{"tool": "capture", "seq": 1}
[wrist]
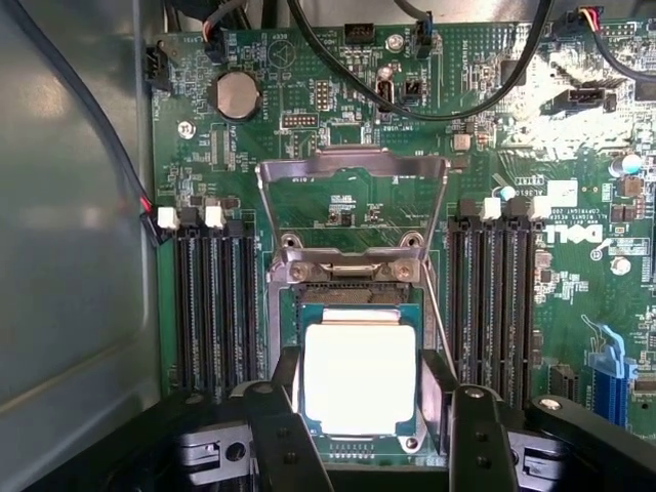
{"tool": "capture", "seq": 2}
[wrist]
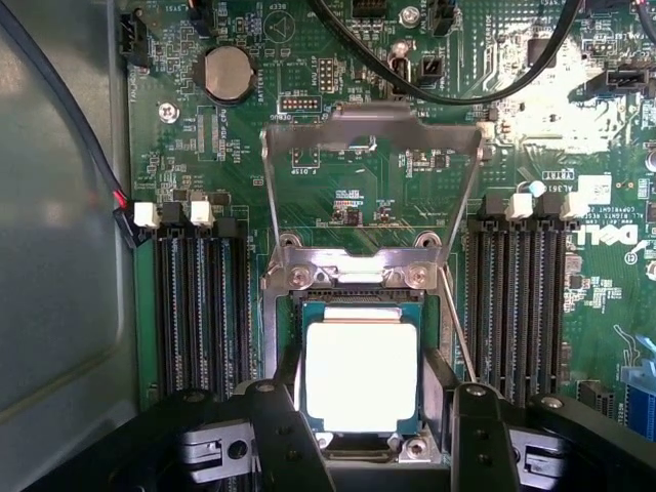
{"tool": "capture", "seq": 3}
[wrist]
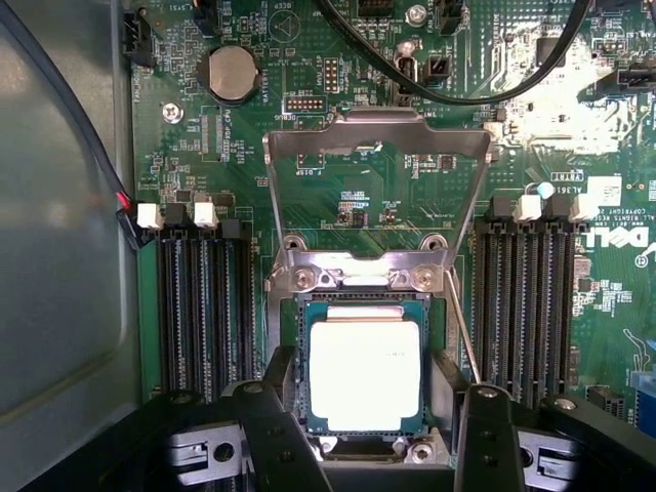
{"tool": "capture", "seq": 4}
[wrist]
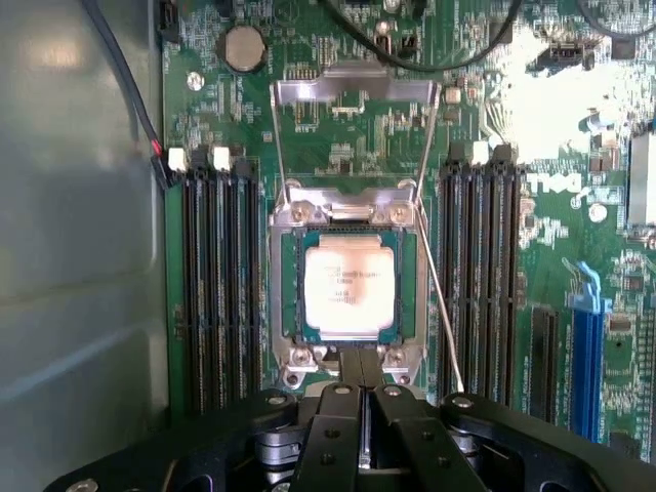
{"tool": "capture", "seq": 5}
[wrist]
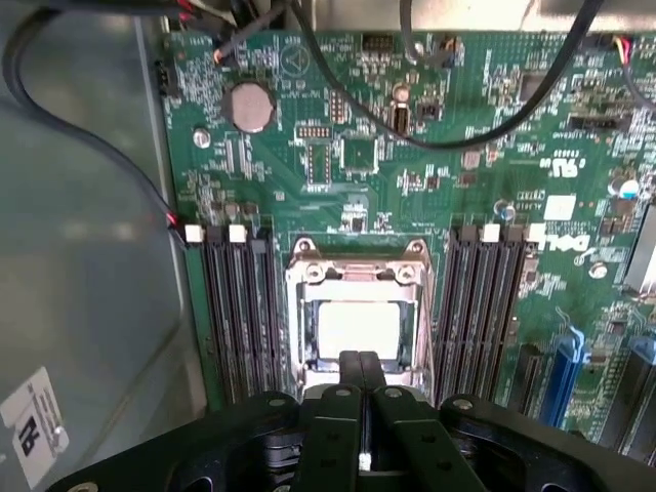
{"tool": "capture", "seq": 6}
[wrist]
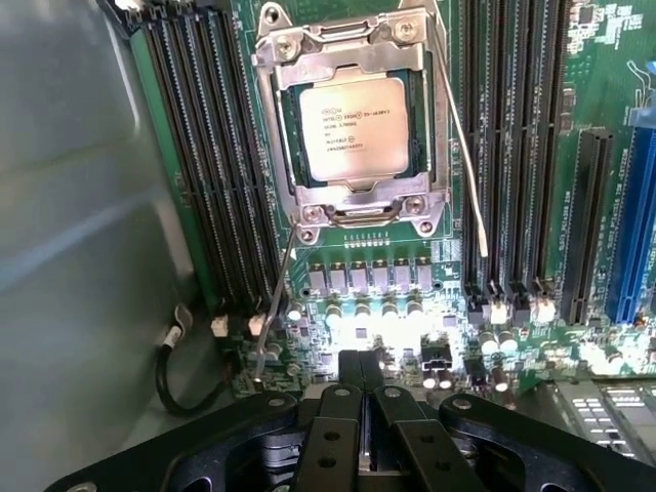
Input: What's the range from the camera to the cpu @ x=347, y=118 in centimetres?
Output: 16.5 centimetres.
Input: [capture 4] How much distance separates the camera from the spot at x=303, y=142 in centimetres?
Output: Roughly 19.7 centimetres from the viewpoint.
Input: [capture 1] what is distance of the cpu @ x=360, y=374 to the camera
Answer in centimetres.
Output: Depth: 14.0 centimetres.
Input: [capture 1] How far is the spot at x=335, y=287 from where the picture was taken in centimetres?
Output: About 18.2 centimetres.
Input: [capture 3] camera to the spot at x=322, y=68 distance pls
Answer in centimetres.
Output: That's 15.7 centimetres.
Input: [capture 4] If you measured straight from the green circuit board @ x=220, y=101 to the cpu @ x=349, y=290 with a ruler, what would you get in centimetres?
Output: 11.2 centimetres
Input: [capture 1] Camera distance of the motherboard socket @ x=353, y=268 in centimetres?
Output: Roughly 17.9 centimetres.
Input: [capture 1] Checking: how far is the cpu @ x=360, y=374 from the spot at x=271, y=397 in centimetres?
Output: Roughly 4.4 centimetres.
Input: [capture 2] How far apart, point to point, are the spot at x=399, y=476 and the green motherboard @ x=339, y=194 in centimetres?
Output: They're about 10.7 centimetres apart.
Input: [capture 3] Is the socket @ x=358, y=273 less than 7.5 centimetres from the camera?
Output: no
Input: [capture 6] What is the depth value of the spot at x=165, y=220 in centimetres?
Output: Maybe 19.9 centimetres.
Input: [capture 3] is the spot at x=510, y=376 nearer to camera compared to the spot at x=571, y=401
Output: no
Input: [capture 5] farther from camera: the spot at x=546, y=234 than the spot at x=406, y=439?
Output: yes
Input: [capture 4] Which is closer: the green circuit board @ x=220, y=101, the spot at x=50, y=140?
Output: Closer: the spot at x=50, y=140
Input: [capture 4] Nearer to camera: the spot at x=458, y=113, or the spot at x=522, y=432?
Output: The spot at x=522, y=432, by the look of it.
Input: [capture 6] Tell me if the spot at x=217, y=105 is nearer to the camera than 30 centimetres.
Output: yes
